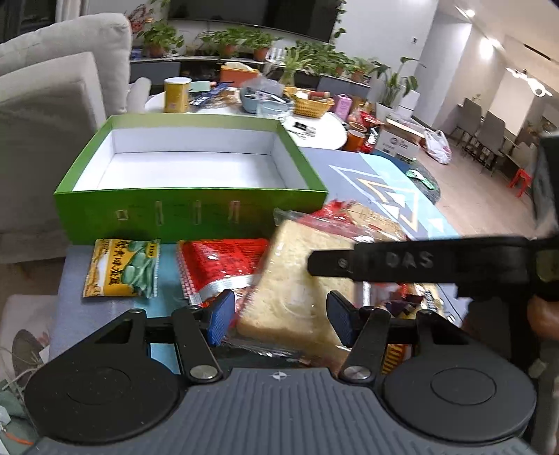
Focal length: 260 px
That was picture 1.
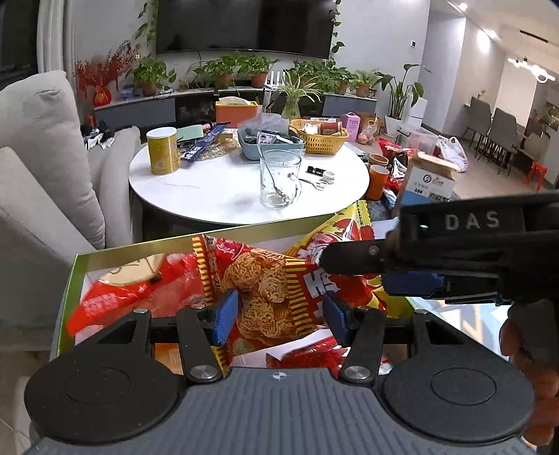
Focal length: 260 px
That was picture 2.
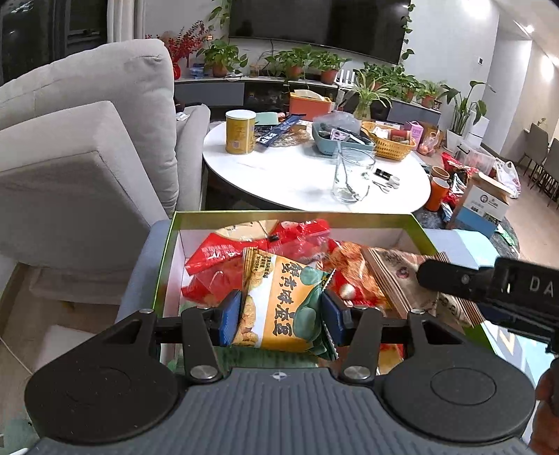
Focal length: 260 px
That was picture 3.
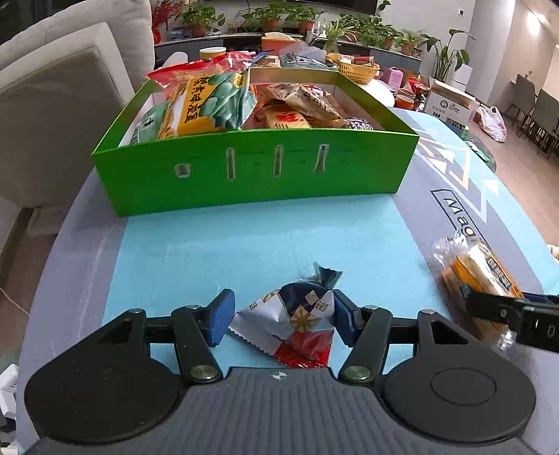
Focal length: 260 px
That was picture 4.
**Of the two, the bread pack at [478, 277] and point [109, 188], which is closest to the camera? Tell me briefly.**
Looks like the bread pack at [478, 277].

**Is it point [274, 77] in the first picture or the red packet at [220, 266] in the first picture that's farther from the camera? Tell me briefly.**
I think point [274, 77] in the first picture.

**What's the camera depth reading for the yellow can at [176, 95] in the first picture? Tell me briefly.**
I'd estimate 684mm.

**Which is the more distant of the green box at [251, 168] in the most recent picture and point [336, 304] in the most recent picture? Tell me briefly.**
I'd go with the green box at [251, 168] in the most recent picture.

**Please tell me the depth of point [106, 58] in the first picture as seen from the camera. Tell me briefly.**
Somewhere near 292mm.

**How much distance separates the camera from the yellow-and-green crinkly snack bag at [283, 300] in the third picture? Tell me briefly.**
The yellow-and-green crinkly snack bag at [283, 300] in the third picture sits about 134mm away.

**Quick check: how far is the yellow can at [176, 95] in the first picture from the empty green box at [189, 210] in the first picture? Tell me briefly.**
Looks like 656mm.

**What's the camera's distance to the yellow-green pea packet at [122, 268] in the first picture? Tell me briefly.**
Estimated at 201mm.

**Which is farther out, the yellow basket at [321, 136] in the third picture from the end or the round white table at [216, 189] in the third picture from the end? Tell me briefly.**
The yellow basket is deeper.

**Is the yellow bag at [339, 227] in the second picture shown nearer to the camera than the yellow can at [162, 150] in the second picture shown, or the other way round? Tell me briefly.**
Pretty sure it's the yellow bag.

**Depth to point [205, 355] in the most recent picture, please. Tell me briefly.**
Roughly 68mm from the viewpoint.

